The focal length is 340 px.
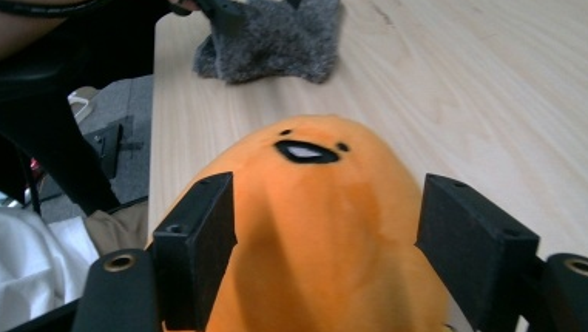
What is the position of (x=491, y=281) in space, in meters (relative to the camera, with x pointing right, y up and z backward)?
(0.040, -0.023, -0.067)

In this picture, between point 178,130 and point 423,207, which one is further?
point 178,130

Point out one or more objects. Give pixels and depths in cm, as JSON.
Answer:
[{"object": "orange plush toy", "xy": [315, 241], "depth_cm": 9.1}, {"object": "grey fuzzy cloth", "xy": [272, 36], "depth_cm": 31.4}]

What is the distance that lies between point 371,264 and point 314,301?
0.019m

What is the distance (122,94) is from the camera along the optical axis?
5.301ft

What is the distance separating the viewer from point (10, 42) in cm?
33.4

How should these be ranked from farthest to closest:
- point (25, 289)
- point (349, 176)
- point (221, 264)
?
point (25, 289), point (349, 176), point (221, 264)

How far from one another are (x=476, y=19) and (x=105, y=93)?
1.738m

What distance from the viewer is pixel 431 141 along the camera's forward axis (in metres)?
0.250

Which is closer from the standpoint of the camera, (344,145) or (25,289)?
(344,145)

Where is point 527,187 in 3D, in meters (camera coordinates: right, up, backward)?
(0.149, -0.014, -0.212)

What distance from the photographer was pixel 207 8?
9.14 inches

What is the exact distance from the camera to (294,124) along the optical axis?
148 mm

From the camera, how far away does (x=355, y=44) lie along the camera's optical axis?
34.3 cm

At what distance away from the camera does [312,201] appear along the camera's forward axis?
97 millimetres

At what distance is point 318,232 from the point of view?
93 mm

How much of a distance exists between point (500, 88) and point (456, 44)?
0.070 m

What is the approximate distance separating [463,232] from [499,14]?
33.7 centimetres
